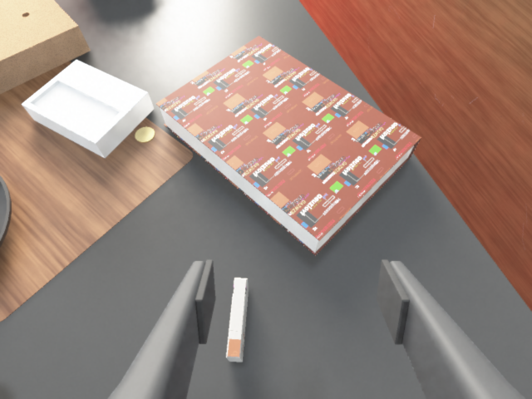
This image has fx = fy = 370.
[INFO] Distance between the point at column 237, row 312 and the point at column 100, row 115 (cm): 25
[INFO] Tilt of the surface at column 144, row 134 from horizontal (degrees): 0
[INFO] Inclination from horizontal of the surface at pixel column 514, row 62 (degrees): 90
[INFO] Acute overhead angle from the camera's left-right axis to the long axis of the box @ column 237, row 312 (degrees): 87
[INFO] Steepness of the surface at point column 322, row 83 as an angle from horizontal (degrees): 0
